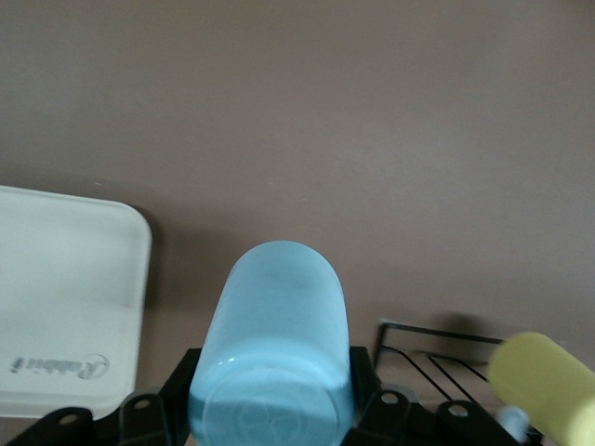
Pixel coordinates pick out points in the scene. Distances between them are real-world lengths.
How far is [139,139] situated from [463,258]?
36.1 centimetres

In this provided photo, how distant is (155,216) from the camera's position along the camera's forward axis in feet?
1.153

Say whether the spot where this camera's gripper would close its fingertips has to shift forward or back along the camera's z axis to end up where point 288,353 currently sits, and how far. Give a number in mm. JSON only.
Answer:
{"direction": "back", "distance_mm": 46}

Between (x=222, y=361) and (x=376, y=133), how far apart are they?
0.307 meters

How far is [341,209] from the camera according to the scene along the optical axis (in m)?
0.376

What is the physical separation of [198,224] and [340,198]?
0.480 ft

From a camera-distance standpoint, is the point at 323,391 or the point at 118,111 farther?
the point at 118,111

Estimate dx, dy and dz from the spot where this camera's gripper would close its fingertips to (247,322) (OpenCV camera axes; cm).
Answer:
(-0.9, -2.7, -3.1)

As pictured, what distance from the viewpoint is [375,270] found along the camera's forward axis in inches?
15.31

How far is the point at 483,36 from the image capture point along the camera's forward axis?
14.70 inches

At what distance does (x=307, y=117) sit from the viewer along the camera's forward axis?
14.15 inches

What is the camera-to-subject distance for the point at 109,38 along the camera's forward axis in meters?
0.326

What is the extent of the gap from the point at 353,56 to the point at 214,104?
0.480 ft

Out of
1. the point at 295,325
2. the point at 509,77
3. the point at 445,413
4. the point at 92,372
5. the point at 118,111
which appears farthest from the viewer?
the point at 509,77

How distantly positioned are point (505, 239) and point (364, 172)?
7.21 inches

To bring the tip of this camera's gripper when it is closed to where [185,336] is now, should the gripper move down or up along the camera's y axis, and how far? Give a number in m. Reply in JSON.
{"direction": "down", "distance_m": 0.051}

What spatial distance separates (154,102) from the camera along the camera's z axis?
338 millimetres

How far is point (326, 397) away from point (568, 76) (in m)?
0.454

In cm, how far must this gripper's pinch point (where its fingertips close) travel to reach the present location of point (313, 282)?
4.0

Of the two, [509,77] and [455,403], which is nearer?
[455,403]

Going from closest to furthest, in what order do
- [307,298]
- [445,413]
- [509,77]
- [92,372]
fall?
[445,413] → [307,298] → [92,372] → [509,77]

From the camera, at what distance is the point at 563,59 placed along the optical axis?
389 millimetres

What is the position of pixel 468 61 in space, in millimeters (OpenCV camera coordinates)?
(176, -173, 374)

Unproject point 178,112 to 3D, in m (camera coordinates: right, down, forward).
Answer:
(-0.116, -0.109, 0.342)

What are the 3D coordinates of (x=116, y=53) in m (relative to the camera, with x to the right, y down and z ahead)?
(-0.169, -0.160, 0.329)

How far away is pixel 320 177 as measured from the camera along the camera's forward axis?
14.51 inches

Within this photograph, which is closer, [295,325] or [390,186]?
[295,325]
